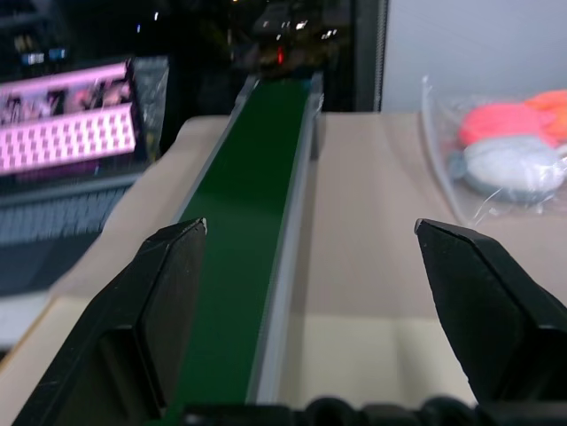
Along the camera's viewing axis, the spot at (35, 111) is 579 millimeters out.
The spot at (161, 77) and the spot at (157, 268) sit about 847 millimeters from each other.
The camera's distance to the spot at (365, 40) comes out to 637 millimeters.
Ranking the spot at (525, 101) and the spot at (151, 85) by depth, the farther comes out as the spot at (151, 85).
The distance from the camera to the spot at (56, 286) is 306 millimeters.
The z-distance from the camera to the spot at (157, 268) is 71 millimeters.
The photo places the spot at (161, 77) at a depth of 809 millimeters.
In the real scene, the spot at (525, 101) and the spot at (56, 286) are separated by 551 millimeters, point to point.
